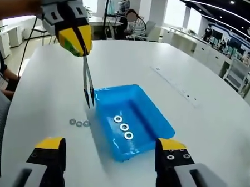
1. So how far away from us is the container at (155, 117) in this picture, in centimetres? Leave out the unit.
25.6
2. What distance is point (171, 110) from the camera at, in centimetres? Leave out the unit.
33.4
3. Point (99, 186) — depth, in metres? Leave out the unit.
0.153
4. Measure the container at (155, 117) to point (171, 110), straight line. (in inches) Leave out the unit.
4.2
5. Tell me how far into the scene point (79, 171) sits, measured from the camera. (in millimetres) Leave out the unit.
166
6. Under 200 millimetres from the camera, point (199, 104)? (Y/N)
N
